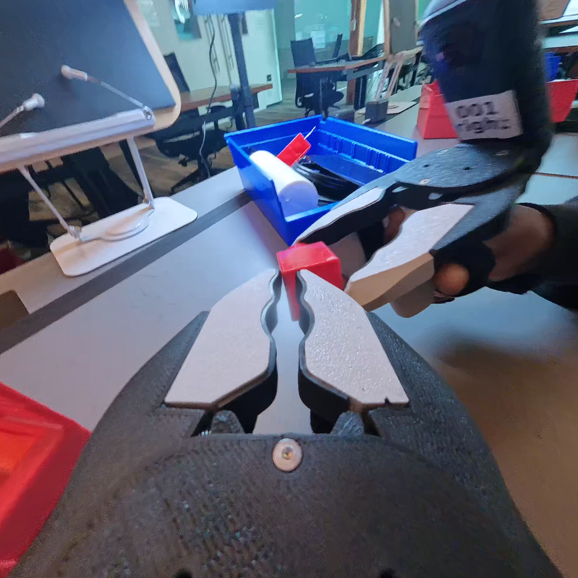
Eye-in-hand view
Input: Is the distance from the camera to point (492, 30) greater than the distance to point (71, 6)?
Output: nope
Input: Depth-wise, how much farther is point (464, 399) than point (178, 363)?
Output: Around 116 mm deeper.
Input: what is distance of point (164, 371) to the camera
Output: Roughly 71 mm from the viewpoint.
Input: From where this photo was taken, how far away is point (215, 349)?
Output: 79 mm, roughly.
Input: i need the depth for point (33, 430)
Output: Close to 169 mm.
Input: Checking: how far is point (464, 399) from point (215, 349)?
Output: Around 208 mm.
